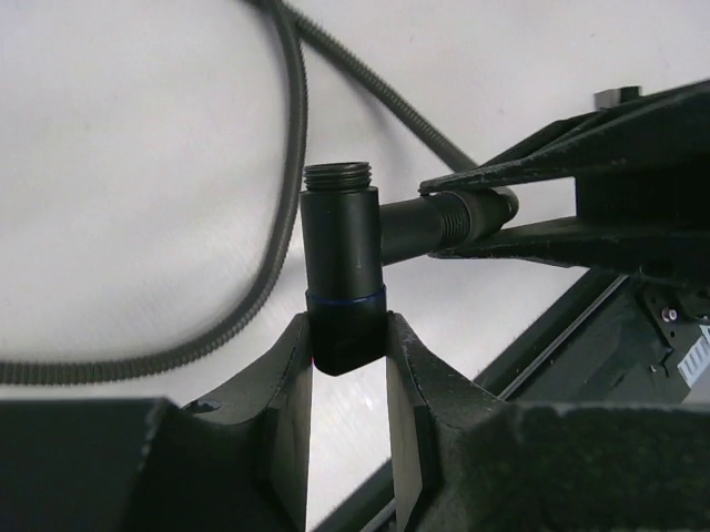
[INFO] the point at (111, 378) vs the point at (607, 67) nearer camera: The point at (111, 378).
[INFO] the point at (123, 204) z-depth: 27.2 cm.
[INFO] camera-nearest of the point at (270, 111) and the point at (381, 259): The point at (381, 259).
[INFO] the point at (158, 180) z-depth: 28.0 cm.
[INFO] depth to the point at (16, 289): 24.7 cm.
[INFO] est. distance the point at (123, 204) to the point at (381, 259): 21.3 cm.
